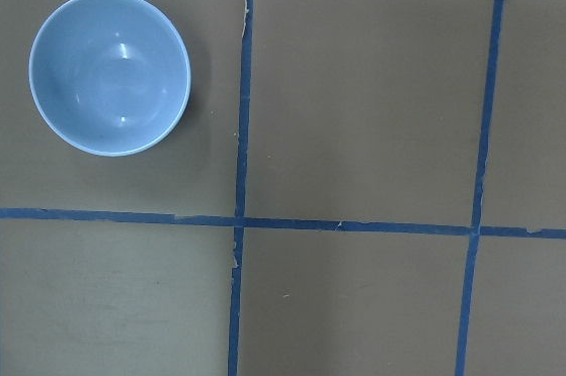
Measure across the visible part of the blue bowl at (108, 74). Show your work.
Actual size ~ 13.5 cm
Edges: (28, 73), (190, 73)
Size in the image = 190 - 28 = 162 px
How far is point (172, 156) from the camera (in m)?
0.46
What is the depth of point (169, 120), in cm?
41.2
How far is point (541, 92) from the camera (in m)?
0.47
